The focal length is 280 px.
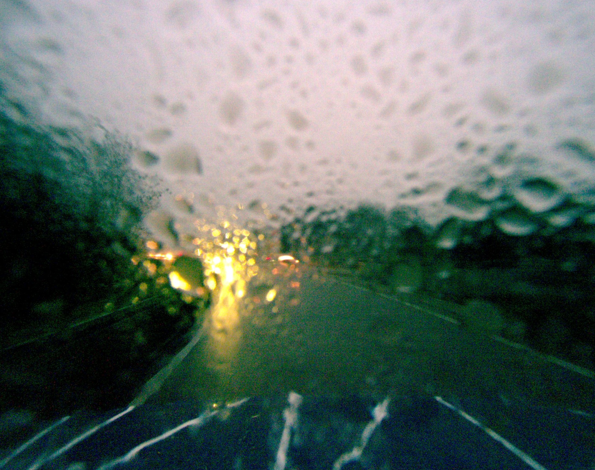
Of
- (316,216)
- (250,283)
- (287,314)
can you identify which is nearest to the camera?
(287,314)

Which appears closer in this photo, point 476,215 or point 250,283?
point 250,283

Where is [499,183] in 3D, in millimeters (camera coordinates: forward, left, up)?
(35809, -25704, 6434)

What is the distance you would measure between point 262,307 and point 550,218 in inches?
1820

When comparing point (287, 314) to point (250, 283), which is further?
point (250, 283)

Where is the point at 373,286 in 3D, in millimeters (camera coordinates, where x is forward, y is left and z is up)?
(10250, -2874, -1939)

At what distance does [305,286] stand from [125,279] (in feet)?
56.4

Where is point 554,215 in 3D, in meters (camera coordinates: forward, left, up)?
(37.22, -34.31, 2.46)

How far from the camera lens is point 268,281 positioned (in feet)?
51.2

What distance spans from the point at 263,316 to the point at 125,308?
3356 mm

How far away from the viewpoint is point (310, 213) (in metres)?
78.4

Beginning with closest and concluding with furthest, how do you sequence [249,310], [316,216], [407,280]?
[249,310] < [407,280] < [316,216]

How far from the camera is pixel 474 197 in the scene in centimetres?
3782

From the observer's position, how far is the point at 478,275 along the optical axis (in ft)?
24.1

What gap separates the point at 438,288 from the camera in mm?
8569

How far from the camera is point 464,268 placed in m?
7.76

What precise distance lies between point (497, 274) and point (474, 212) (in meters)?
34.9

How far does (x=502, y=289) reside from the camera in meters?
7.41

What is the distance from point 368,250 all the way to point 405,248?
9.23 m

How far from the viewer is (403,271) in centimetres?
1051

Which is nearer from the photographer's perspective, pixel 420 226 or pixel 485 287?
pixel 485 287

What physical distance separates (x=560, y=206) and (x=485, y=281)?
40.0m

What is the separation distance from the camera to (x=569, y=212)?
111ft
